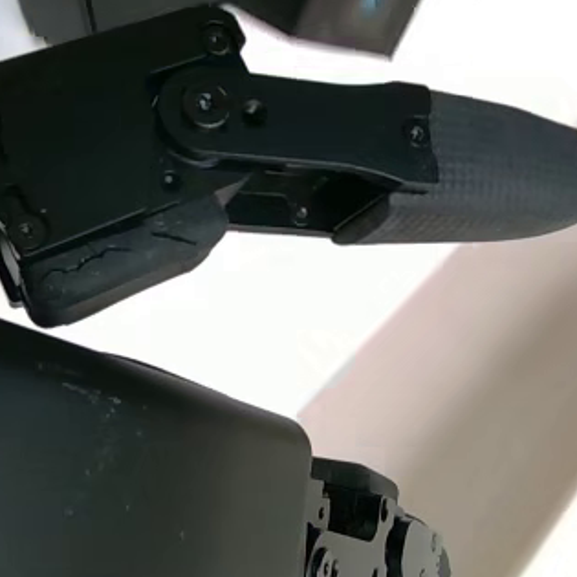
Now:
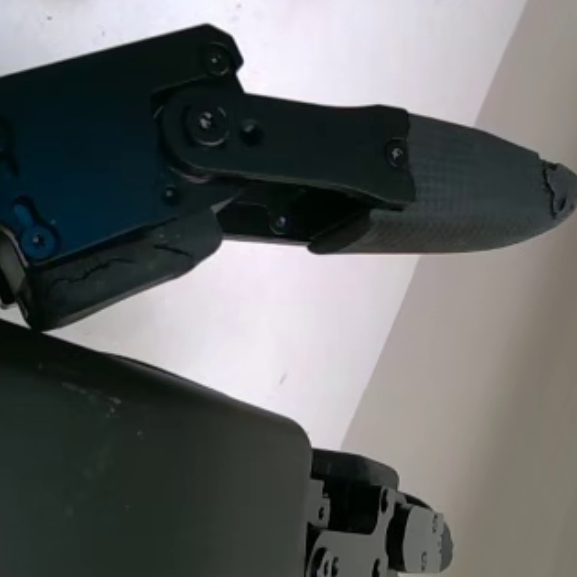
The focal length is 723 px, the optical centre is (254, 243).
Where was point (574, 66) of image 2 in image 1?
[525, 279]
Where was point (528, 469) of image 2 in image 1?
out of view
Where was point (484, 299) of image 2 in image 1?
[365, 458]
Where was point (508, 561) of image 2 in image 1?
out of view
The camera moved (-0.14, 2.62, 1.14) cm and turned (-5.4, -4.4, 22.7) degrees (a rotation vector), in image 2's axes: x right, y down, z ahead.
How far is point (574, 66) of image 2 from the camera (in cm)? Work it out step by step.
In image 1: (525, 279)
Lens distortion: small
Without the rotation = (525, 279) rotated by (5.4, 4.4, -22.7) degrees = (570, 90)
Parallax in y = 90 - 66 = 24 px
Pixels from centre = 90 - 243 = -153 px
Depth = (focal length * move down - pixels from centre * move ahead) / parallax = (723 * 2.62 - (-153) * 1.14) / 24 = (1894.26 - (-174.42)) / 24 = 2068.68 / 24 = 86.2 cm
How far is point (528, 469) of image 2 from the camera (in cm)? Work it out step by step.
In image 1: out of view, so can't triangulate
Estimated depth: about 73.3 cm
